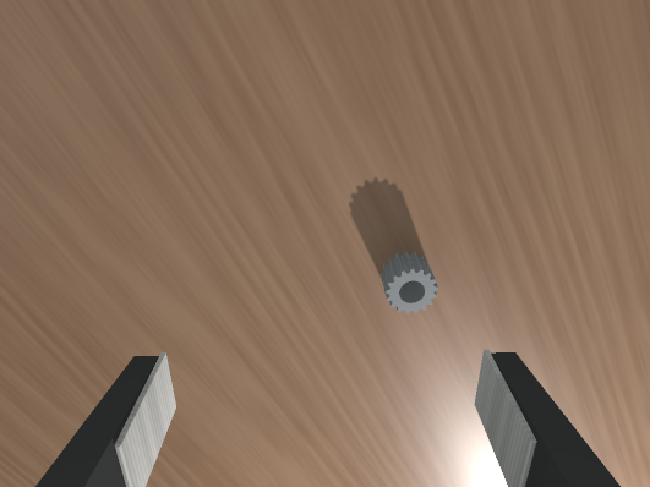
camera depth of the point at <167, 96> (m) = 0.213
range to the gear seen at <411, 290> (m) = 0.247
farther one between the point at <640, 207> and the point at <14, 430> = point at <14, 430>
the point at <25, 148> z distance from camera (m) = 0.221
Distance (the point at <640, 207>, the gear seen at <411, 290>) (m) = 0.122
camera depth of the point at <74, 108> (m) = 0.214
3D dist the point at <167, 96> to the point at <284, 350> (m) = 0.150
